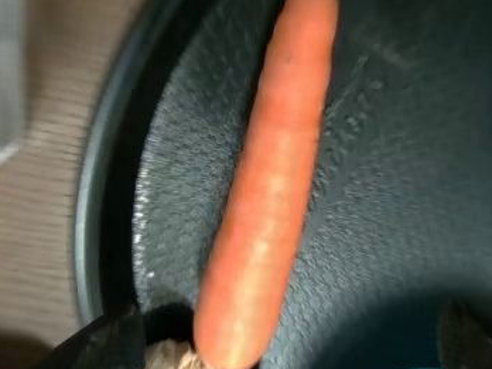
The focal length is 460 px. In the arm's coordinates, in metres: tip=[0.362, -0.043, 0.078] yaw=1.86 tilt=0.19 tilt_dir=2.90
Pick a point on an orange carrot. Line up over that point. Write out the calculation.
Orange carrot: at (256, 242)
Spot straight below the gripper: (272, 214)
Gap right in the image ≈ -0.005 m
Gap up in the image ≈ -0.010 m
Image right, in the arm's axes = (cos(yaw), sin(yaw)) = (cos(1.86), sin(1.86)) = (-0.285, 0.958)
Image up, in the arm's axes = (-sin(yaw), cos(yaw)) = (-0.958, -0.285)
Move = gap right × image right + gap up × image up = -0.005 × (-0.285, 0.958) + (-0.010) × (-0.958, -0.285) = (0.011, -0.002) m
New position = tip + move = (0.362, -0.043) + (0.011, -0.002) = (0.373, -0.045) m
Distance to move = √(0.011² + (-0.002)²) = 0.011 m
Lined up before moving (within 0.02 m)? 0.011 < 0.02, so yes
